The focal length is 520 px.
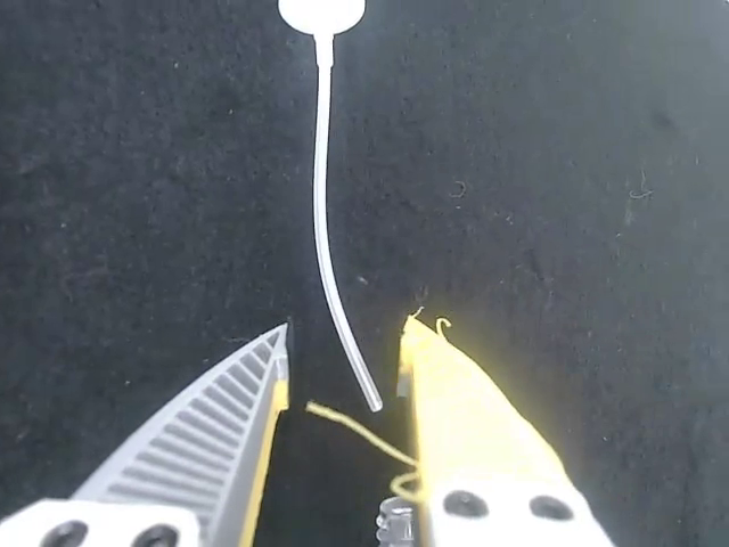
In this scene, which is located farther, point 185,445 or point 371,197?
point 371,197

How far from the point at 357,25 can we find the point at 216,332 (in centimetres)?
11.7

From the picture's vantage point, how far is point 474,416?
0.321 ft

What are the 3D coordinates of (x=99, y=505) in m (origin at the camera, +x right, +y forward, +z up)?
(-0.035, 0.073, -0.034)

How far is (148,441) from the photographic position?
89 mm

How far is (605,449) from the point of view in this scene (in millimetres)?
207

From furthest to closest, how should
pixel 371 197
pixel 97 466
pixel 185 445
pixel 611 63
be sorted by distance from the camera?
pixel 611 63 > pixel 371 197 > pixel 97 466 > pixel 185 445

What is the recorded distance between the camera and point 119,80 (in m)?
0.141

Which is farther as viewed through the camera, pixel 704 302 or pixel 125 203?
pixel 704 302

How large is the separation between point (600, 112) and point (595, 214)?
0.173 ft

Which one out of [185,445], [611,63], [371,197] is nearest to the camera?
[185,445]

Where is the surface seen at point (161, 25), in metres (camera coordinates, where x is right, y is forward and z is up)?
(-0.054, 0.149, 0.069)

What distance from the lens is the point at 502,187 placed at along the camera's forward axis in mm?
205

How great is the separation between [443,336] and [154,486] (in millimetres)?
115

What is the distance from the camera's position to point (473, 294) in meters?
0.189

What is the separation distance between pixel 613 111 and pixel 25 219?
24.7cm

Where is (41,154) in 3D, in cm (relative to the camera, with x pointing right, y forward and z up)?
(-7.7, 12.9, 2.8)

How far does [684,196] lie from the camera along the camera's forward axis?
26.4 centimetres

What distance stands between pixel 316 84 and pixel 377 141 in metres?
0.028

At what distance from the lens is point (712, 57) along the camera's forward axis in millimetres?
301

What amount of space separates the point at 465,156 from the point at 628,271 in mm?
99

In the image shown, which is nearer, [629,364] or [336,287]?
[336,287]

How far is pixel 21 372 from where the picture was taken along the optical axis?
0.120 meters
